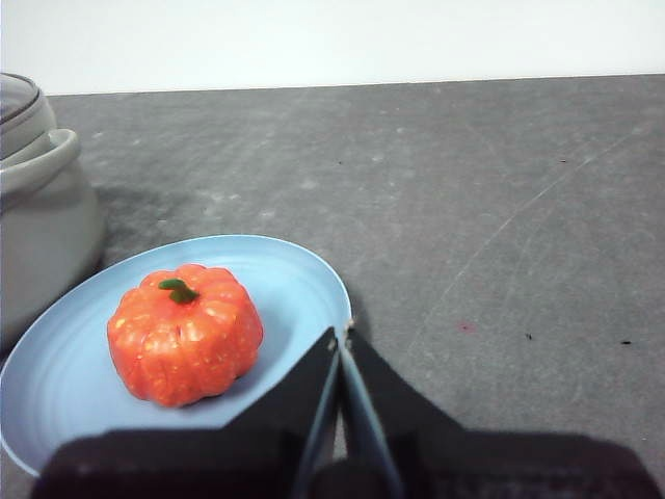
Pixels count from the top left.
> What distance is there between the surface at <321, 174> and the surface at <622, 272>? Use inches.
Approximately 11.3 in.
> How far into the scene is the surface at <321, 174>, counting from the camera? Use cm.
Approximately 48.8 cm.
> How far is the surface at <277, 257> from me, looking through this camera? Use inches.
Approximately 13.5 in.
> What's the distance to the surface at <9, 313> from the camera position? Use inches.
Approximately 11.1 in.
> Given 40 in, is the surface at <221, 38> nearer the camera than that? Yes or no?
Yes.
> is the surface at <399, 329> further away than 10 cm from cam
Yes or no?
Yes.
